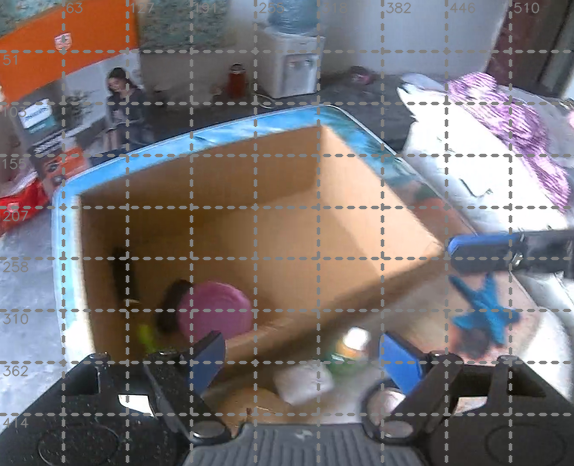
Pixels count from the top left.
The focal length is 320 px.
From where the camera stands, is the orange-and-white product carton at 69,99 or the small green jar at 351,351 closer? The small green jar
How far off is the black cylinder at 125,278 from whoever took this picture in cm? 34.8 cm
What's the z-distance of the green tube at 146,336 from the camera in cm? 29.9 cm
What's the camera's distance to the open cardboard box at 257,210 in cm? 44.7 cm
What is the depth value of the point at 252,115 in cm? 151.5 cm
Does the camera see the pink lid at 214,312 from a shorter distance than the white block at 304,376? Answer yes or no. No
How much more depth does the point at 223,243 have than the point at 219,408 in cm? 16.9 cm
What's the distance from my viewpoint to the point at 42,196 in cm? 99.3 cm
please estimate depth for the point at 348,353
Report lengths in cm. 24.4 cm
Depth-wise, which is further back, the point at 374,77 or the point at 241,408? The point at 374,77
